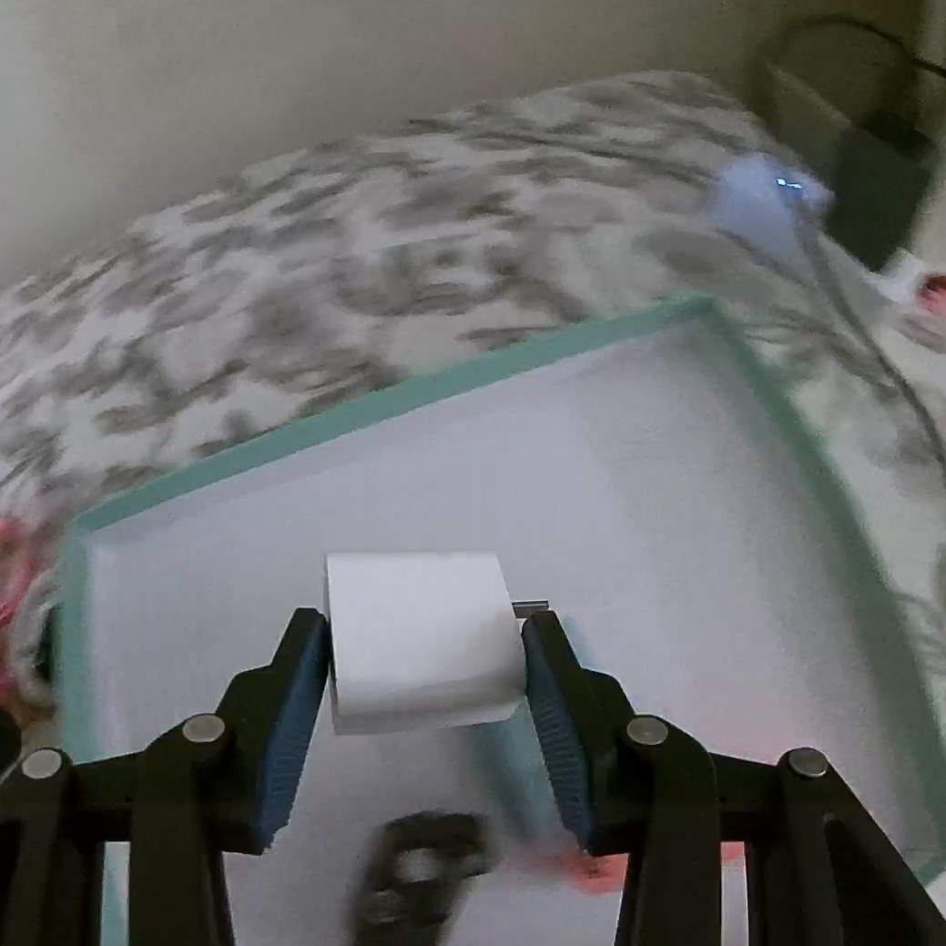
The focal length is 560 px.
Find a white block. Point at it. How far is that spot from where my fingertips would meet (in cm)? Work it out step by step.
Where the fingertips would meet: pixel (422, 630), depth ~ 12.9 cm
White block: pixel (425, 629), depth ~ 11.4 cm
Ahead = object depth - fingertip depth = 11.4 - 12.9 = -1.5 cm
Right of the fingertips ~ 0.1 cm
Down from the fingertips ~ -0.4 cm
Distance = sqrt(ahead**2 + right**2 + down**2) = sqrt((-1.5)**2 + 0.1**2 + (-0.4)**2) = 1.6 cm
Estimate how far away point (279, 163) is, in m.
0.382
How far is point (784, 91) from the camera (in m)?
0.327
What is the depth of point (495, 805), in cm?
15.7
